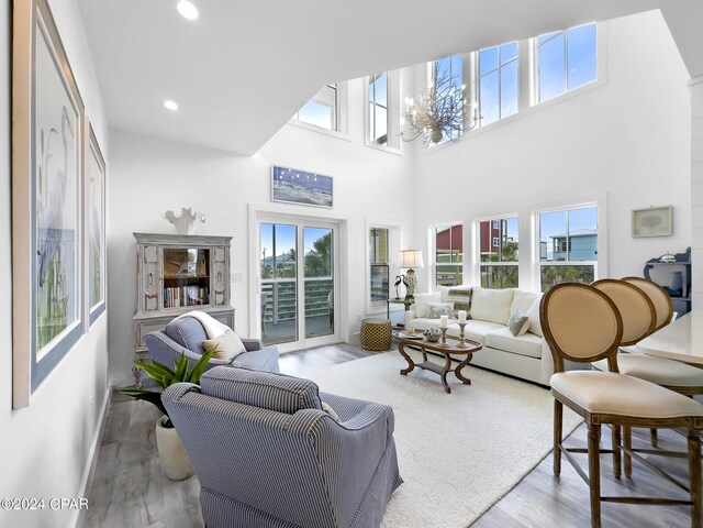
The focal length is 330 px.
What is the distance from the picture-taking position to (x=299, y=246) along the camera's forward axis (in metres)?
4.95

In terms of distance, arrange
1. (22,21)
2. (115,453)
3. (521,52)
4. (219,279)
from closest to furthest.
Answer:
(22,21) < (115,453) < (219,279) < (521,52)

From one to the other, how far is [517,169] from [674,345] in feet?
12.6

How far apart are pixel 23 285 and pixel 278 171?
3.90 meters

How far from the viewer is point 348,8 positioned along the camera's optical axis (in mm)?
1817

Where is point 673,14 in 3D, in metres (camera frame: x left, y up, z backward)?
(-1.99, 1.53, -2.00)

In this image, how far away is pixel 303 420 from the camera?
1.05 meters

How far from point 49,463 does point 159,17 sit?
7.55 feet

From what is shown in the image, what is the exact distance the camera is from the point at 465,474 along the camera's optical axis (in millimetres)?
2006

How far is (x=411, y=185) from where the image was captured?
6113 millimetres

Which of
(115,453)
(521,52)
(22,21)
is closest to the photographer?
(22,21)

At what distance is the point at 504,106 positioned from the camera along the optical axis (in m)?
4.96

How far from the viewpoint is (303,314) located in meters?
5.00

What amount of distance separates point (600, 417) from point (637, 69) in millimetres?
4017

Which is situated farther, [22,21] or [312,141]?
[312,141]

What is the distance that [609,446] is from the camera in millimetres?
2344

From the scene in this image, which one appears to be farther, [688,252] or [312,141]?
[312,141]

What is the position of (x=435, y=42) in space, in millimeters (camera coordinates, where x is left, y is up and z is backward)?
(-555, 1463, -2148)

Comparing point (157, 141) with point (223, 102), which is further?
point (157, 141)

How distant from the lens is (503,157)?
479 centimetres

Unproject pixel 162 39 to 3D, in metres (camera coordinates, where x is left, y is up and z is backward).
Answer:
(1.21, 1.44, -2.08)

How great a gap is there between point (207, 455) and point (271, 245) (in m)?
3.57

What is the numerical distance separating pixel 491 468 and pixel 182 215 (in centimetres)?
359
